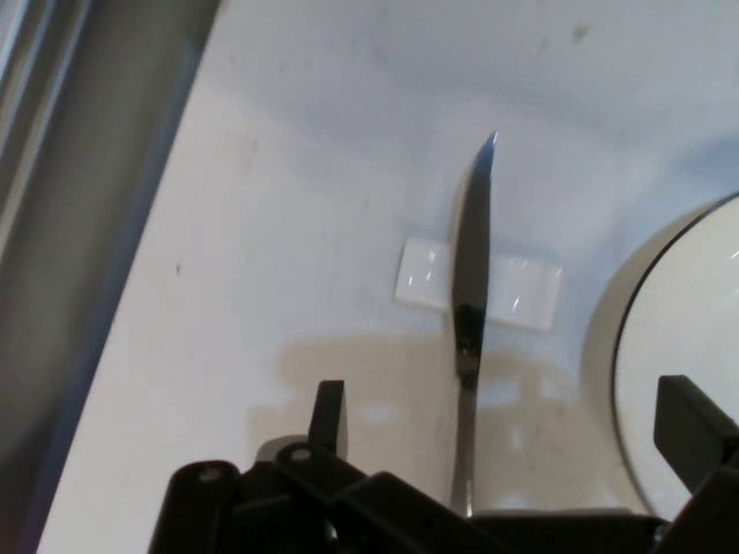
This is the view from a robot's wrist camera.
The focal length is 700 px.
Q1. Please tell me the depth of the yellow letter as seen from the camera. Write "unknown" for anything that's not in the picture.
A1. unknown

